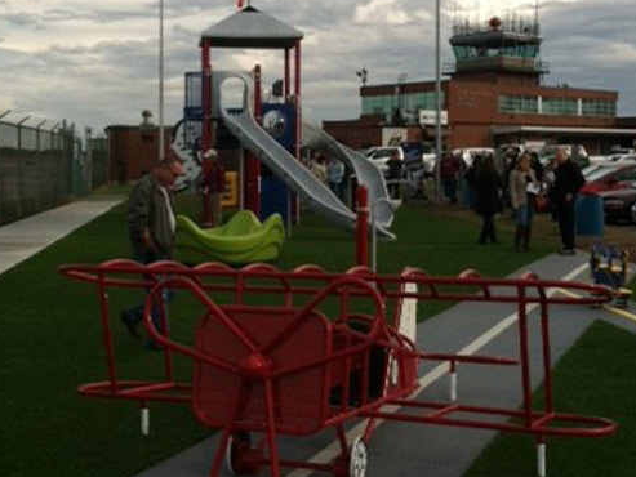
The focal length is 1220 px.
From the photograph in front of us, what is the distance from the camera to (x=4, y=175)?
97.7 feet

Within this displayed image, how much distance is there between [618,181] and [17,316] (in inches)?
932

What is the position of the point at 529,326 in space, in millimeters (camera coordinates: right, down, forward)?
(2232, 933, 12949)

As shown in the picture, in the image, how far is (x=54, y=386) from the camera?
9280 millimetres

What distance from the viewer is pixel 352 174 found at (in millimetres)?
35035

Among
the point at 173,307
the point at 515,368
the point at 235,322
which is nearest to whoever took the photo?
the point at 235,322

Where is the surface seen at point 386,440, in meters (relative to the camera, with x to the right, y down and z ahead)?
(0.44, 1.29, 7.79)

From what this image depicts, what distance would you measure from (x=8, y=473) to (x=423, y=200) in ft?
129

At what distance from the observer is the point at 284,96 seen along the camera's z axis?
3244 cm

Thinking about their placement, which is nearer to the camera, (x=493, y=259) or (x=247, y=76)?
(x=493, y=259)

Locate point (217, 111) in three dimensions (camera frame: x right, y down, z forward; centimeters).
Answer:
(-245, -310, 2966)

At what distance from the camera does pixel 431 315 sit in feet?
45.2

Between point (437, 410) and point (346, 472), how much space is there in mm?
1814

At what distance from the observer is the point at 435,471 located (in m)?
6.97

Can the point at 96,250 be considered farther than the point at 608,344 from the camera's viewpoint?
Yes

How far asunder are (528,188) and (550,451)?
15.9m

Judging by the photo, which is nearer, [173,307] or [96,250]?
[173,307]

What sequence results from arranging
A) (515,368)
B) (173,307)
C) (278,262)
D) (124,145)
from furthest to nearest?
1. (124,145)
2. (278,262)
3. (173,307)
4. (515,368)

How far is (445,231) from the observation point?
2871cm

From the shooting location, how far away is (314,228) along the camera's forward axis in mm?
30571

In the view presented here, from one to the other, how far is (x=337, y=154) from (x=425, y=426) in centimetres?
2359

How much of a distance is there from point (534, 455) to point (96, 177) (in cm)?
5523

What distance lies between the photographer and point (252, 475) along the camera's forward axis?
6.83m
